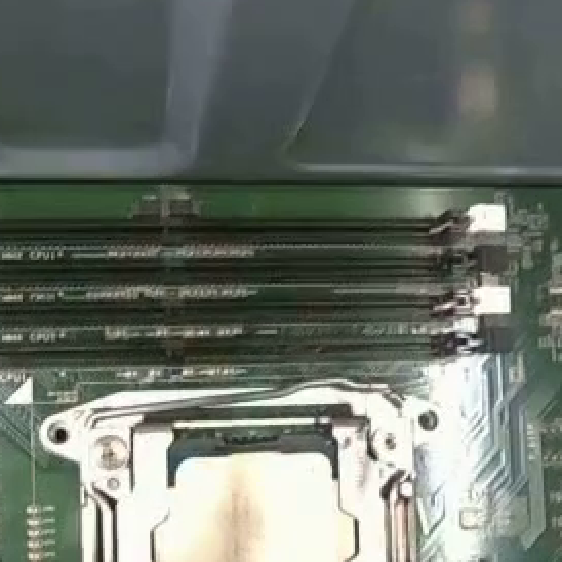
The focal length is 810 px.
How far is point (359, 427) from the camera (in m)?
0.207
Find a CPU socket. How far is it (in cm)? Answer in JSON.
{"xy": [249, 513], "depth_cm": 20.0}
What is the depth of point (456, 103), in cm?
17.1
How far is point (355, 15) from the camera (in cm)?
13.2
